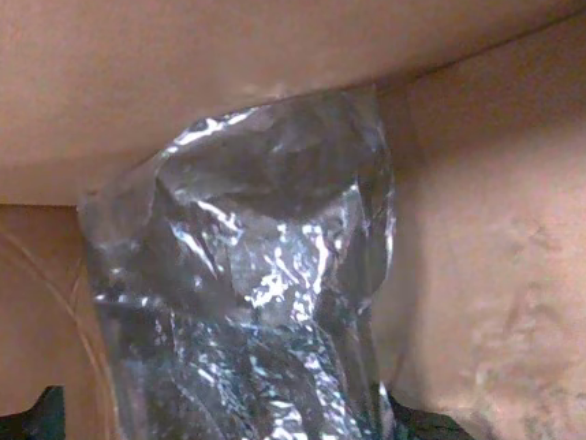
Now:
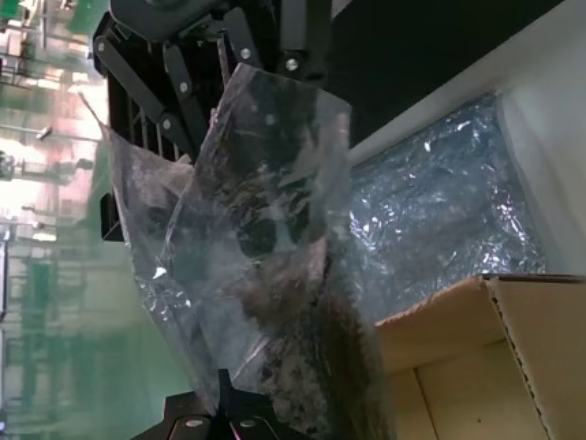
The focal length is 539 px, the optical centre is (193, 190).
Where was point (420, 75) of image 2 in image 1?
out of view
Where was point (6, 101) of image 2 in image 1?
out of view
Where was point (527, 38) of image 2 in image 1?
out of view
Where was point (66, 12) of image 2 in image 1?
out of view
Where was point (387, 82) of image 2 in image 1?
out of view
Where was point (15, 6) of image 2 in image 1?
out of view
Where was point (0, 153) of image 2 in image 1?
out of view
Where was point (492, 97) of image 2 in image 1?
out of view
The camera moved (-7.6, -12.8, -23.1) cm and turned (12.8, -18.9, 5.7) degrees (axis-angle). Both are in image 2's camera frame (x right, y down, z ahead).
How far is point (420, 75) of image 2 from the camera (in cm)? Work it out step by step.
Same point in image 1: out of view, so can't triangulate
Depth ≈ 42.3 cm
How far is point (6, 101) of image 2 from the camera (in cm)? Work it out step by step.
Same point in image 1: out of view, so can't triangulate
Depth ≈ 782.7 cm
